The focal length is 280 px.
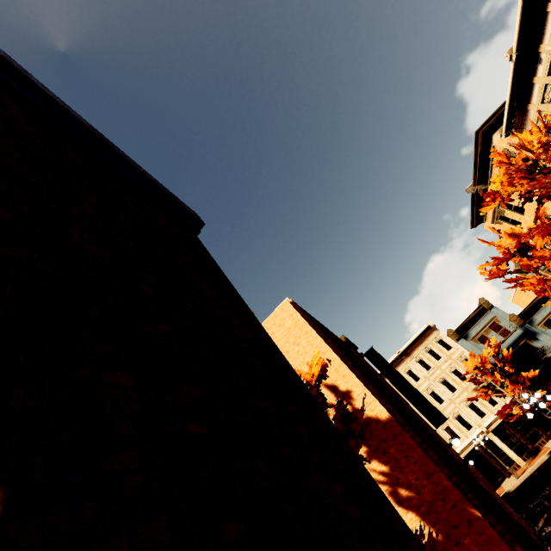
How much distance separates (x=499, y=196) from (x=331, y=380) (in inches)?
408

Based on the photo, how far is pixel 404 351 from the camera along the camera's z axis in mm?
32625

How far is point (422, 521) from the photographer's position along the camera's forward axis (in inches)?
287

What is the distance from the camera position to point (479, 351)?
28922 mm

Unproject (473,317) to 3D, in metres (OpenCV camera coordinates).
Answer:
(21.91, 4.61, 30.42)

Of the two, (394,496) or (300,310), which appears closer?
(394,496)

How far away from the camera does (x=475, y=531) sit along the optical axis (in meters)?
6.75

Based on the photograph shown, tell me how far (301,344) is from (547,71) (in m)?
18.8

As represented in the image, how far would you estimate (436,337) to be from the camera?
32000mm

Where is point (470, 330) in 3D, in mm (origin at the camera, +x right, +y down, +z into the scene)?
(21367, 5990, 30188)

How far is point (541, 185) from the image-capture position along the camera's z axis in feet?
36.1

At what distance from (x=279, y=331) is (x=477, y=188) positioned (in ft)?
72.4

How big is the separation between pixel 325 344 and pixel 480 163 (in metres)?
20.4

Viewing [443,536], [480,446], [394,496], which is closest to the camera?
[443,536]

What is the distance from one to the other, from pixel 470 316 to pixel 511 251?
1412 cm

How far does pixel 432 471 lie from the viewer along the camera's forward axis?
25.0 feet

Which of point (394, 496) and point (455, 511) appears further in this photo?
point (394, 496)

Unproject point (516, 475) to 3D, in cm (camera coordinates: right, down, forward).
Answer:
(1948, 1614, 2222)

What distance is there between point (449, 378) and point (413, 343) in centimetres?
490

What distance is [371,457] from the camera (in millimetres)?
8469

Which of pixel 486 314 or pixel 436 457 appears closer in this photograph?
pixel 436 457

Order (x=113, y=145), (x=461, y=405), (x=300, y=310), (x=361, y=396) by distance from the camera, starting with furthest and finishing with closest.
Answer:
1. (x=461, y=405)
2. (x=300, y=310)
3. (x=361, y=396)
4. (x=113, y=145)

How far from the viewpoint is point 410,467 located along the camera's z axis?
311 inches
